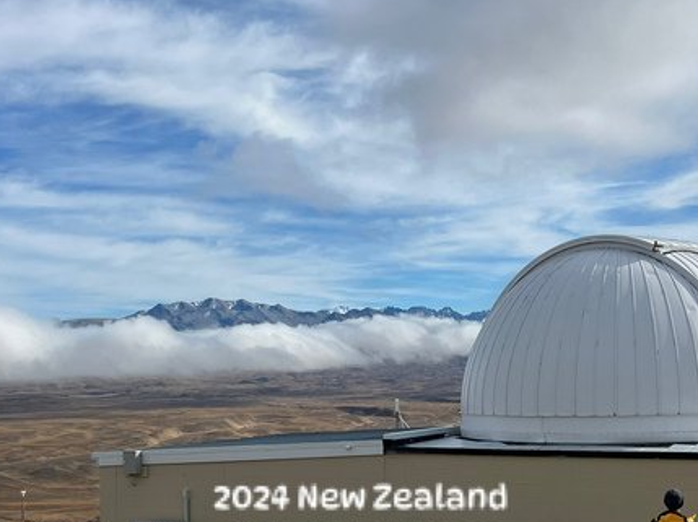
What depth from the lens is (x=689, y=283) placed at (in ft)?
67.8

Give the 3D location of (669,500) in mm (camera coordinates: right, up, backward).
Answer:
(3452, -2578, -11728)

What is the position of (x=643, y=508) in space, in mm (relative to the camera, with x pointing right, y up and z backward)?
(4729, -3973, -17478)

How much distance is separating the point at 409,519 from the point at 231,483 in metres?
3.59

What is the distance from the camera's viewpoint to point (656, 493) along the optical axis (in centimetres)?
1744

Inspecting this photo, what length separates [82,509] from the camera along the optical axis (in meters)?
69.6

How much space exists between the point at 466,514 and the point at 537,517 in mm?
1285

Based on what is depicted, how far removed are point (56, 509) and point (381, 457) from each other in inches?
2172

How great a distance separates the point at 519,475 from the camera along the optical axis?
18521mm

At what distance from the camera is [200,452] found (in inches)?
834

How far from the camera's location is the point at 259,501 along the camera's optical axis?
20538mm

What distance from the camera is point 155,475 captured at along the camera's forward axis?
71.0 feet

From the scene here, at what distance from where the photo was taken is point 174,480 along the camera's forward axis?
21.4 m

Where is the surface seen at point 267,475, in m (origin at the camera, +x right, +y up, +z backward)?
(-1.51, -4.02, -20.49)

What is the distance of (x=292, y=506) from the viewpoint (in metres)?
20.3
